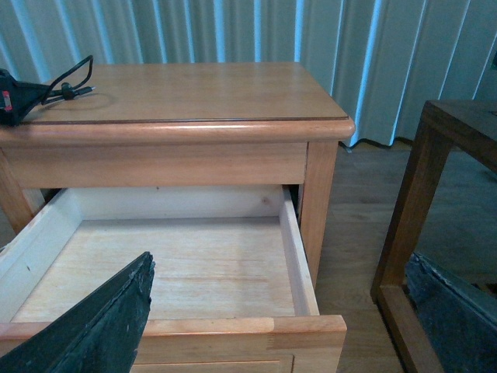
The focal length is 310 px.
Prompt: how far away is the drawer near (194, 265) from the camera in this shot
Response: 44 cm

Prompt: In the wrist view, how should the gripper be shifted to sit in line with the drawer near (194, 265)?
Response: left 9 cm and down 24 cm

